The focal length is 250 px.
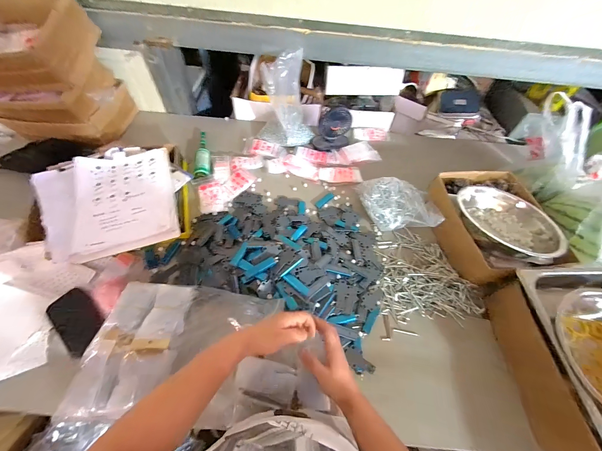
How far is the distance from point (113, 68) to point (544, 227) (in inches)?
55.76

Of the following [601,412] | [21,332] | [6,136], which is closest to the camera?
[601,412]

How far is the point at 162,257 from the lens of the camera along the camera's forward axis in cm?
68.4

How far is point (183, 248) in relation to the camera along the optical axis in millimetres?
698

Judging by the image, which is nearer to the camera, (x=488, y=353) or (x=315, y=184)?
(x=488, y=353)

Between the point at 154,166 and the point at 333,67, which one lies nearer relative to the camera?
the point at 154,166

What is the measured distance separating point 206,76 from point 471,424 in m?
1.53

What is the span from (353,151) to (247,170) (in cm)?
40.6

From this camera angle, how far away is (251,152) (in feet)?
3.00

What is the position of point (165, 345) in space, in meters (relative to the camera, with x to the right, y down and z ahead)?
(-0.271, 0.240, 0.506)

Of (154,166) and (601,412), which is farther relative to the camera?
(154,166)

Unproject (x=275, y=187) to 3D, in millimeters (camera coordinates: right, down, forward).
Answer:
(-85, -129, 854)

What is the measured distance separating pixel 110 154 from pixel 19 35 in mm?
498

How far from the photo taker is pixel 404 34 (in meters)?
0.78

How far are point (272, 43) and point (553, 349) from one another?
1205mm

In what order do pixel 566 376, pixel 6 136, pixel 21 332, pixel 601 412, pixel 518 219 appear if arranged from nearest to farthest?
pixel 601 412, pixel 566 376, pixel 21 332, pixel 518 219, pixel 6 136

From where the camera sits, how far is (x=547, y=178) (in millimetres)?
721

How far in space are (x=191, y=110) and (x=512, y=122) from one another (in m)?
1.44

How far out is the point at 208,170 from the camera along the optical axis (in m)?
0.84

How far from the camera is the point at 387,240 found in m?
0.77

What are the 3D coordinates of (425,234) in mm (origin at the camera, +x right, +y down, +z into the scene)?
(400, 30, 810)

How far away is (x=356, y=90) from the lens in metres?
1.01

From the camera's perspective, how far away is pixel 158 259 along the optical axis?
0.68m
